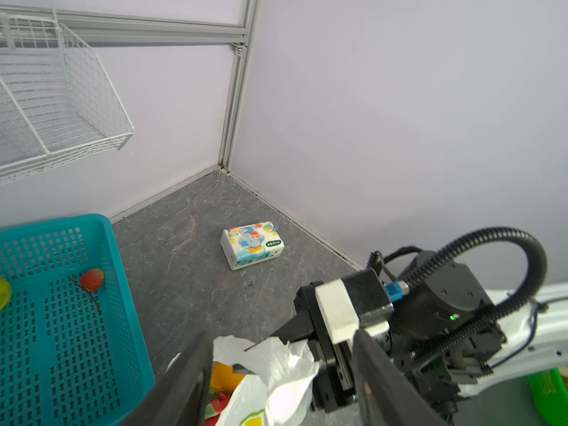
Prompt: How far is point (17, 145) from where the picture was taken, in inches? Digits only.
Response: 14.8

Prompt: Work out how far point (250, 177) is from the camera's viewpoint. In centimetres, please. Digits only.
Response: 87.4

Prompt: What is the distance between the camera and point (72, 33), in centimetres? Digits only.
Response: 31.6

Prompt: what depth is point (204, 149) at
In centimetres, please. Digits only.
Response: 79.1

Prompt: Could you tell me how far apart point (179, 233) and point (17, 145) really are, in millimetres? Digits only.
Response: 329

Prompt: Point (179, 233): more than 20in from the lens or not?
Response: Yes

